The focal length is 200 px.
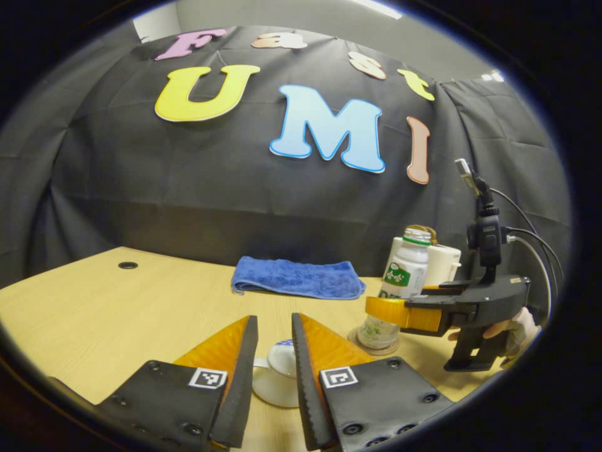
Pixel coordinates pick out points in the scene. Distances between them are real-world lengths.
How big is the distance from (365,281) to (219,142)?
0.686m

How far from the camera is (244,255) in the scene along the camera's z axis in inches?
22.75

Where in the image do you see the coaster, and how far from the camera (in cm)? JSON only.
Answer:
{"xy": [353, 338], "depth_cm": 28.9}

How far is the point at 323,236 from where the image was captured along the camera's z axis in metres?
0.622

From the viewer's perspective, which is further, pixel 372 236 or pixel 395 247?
pixel 372 236

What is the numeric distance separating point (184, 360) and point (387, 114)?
0.910 metres

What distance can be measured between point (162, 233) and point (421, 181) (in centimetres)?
95.9

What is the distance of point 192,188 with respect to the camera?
514 millimetres

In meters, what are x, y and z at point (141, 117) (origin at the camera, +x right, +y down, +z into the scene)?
(-0.510, -0.425, 0.403)

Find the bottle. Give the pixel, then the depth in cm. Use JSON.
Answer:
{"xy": [402, 282], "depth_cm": 22.6}

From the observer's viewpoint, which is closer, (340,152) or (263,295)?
(263,295)

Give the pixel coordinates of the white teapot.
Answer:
[276,377]

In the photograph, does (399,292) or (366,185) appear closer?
(399,292)

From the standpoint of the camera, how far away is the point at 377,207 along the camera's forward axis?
647 mm

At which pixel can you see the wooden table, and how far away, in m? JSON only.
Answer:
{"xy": [120, 314], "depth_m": 0.197}

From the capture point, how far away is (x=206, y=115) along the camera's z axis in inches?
18.87

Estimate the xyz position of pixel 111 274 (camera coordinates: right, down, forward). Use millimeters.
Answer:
(-456, 136, 304)

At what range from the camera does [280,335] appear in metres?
0.285

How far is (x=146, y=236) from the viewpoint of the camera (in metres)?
0.496

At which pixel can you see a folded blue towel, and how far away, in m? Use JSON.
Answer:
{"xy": [299, 279], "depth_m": 0.498}

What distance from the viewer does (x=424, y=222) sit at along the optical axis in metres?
0.696

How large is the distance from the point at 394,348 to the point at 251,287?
34.8cm
